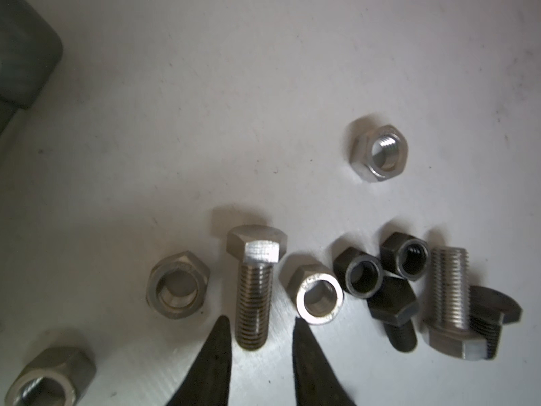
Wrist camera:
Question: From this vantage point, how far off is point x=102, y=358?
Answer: Approx. 9.8 centimetres.

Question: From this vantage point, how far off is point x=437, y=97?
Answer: Approx. 12.5 centimetres.

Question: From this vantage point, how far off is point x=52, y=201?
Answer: Approx. 9.1 centimetres.

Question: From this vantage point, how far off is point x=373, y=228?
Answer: Approx. 12.1 centimetres.

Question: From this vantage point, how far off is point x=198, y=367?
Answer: Approx. 6.8 centimetres.

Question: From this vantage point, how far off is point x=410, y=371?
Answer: Approx. 13.2 centimetres.

